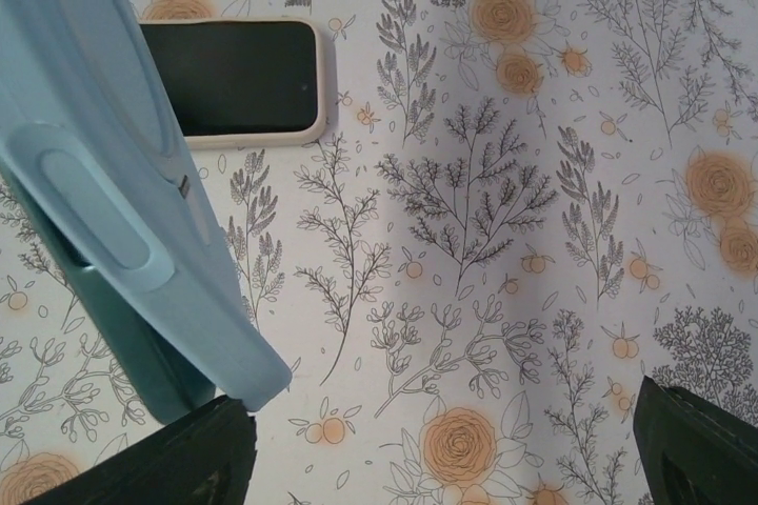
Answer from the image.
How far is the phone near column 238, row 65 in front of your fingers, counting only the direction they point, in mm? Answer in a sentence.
Ignoring sideways offset, the phone near column 238, row 65 is ahead of the fingertips along the gripper's pointing direction by 201 mm.
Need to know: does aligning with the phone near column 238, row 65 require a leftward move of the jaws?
Yes.
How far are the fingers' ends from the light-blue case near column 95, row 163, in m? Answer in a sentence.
The straight-line distance between the gripper tips and the light-blue case near column 95, row 163 is 0.077 m.
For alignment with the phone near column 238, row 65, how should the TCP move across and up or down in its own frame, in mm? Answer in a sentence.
In the tool frame, pointing the fingers straight at the phone near column 238, row 65 calls for a shift of 125 mm left and 60 mm up.
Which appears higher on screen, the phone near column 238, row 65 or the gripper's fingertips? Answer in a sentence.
The phone near column 238, row 65 is higher in the picture.
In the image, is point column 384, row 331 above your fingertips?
Yes.
